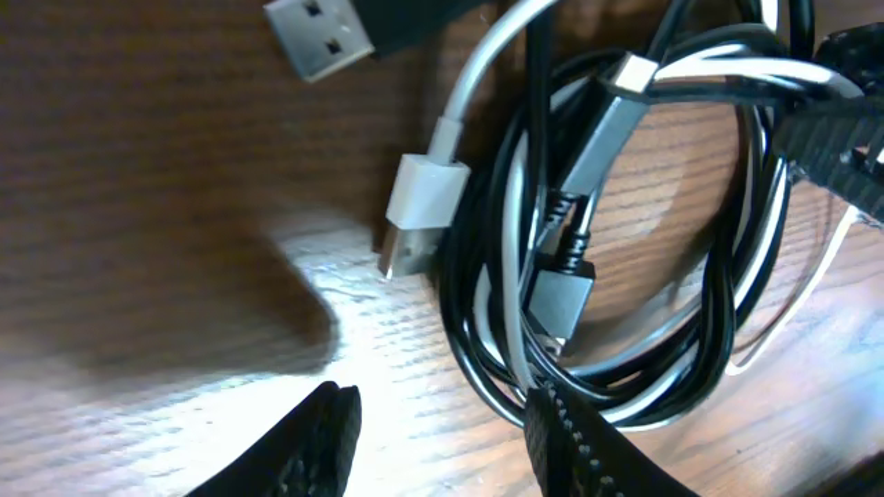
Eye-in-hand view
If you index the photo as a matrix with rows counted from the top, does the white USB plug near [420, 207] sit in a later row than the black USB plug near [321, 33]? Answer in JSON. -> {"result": "yes"}
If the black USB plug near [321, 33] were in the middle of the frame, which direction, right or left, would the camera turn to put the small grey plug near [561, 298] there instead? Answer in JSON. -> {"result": "right"}
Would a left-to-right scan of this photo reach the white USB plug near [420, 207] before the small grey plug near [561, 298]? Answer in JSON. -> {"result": "yes"}
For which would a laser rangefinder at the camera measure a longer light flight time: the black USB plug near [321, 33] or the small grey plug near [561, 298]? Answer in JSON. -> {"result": "the small grey plug"}
